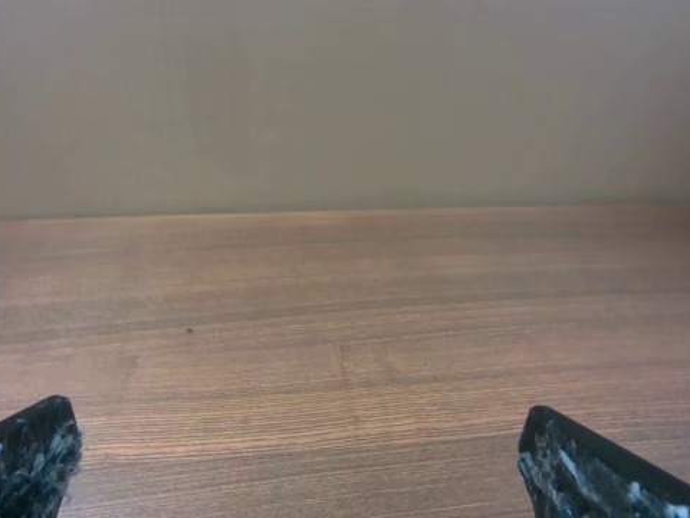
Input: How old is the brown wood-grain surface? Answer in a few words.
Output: Can't tell from the photo.
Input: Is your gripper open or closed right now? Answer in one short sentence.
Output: My gripper is open, with its two fingers wide apart.
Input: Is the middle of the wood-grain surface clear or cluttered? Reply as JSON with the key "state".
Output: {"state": "clear"}
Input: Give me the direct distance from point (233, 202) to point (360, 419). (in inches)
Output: 15.2
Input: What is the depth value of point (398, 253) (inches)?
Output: 21.3
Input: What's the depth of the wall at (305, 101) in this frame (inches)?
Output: 22.6
